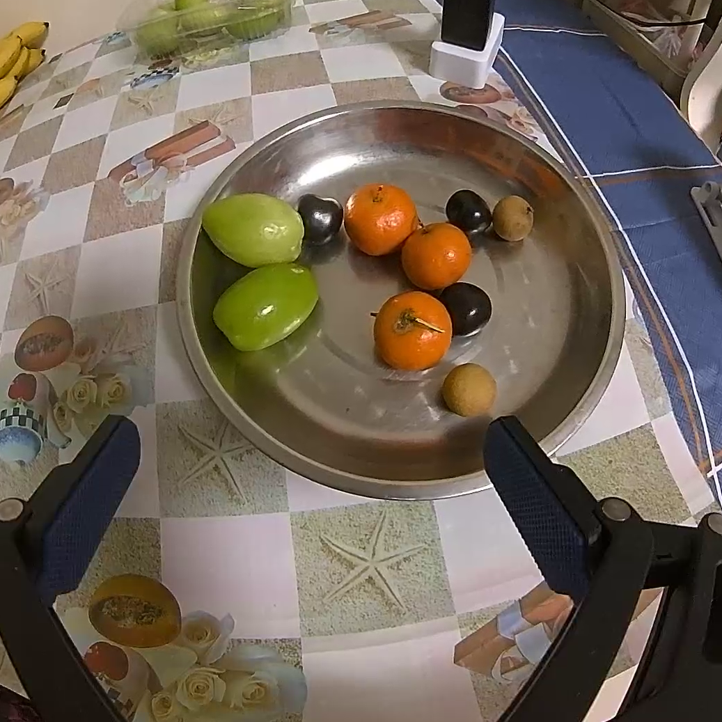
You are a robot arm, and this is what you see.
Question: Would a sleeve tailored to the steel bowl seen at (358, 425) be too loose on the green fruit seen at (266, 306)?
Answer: yes

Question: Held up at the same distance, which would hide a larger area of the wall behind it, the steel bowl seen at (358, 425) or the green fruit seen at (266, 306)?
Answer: the steel bowl

